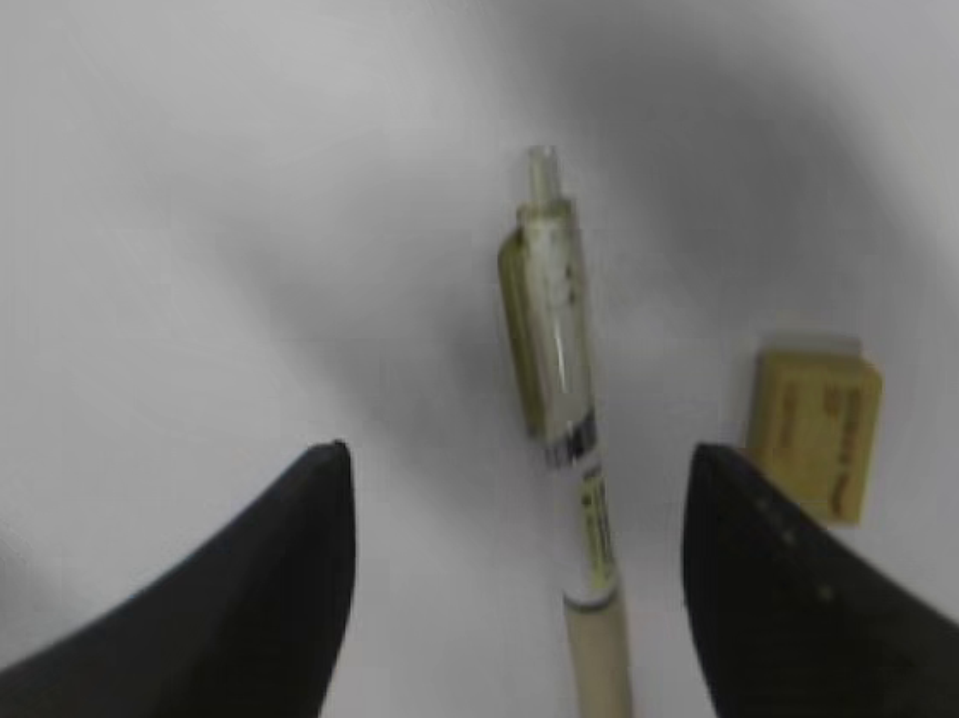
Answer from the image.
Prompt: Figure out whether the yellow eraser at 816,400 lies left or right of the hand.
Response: The yellow eraser at 816,400? right.

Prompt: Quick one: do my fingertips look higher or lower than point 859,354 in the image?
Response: The fingertips are lower in the image.

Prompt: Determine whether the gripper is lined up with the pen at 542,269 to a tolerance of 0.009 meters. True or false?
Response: false

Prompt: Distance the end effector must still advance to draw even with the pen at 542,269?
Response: Something like 5.5 centimeters.

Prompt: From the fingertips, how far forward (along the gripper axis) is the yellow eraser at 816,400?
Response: The yellow eraser at 816,400 is 5.2 centimeters ahead.

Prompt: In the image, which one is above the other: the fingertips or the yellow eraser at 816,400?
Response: The yellow eraser at 816,400 appears above the fingertips in the image.

